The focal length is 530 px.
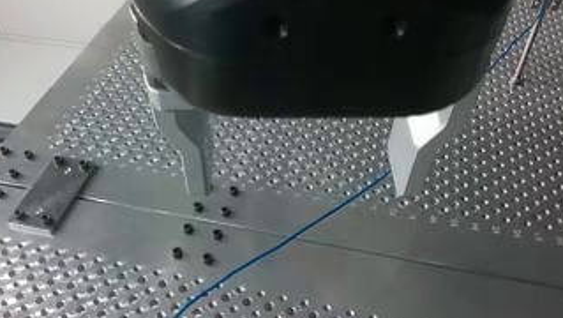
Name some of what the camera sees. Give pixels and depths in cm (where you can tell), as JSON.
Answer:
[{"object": "thin blue cable", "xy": [274, 249]}, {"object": "thin metal post", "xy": [526, 52], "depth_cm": 68.8}]

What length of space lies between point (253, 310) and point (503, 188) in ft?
0.989

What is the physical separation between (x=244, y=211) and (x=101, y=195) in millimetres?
153

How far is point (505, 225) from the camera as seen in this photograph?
544 mm

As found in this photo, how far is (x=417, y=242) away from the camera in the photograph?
20.72 inches

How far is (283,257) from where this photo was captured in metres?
0.511

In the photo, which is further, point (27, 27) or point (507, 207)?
point (27, 27)

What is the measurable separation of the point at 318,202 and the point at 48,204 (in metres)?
0.279

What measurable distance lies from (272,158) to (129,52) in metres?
0.296

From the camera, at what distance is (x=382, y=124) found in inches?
25.66

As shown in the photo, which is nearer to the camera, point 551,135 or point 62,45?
point 551,135

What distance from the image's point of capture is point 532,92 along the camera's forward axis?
0.701 m

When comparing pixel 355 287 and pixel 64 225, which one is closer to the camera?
pixel 355 287

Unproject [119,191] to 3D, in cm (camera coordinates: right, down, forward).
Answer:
(-17.3, 3.5, 56.6)

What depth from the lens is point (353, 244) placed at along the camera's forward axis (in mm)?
523

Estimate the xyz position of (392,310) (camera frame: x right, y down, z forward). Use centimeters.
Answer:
(9.7, 13.2, 47.4)

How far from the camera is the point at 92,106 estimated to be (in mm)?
670

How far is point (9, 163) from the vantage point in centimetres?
59.1
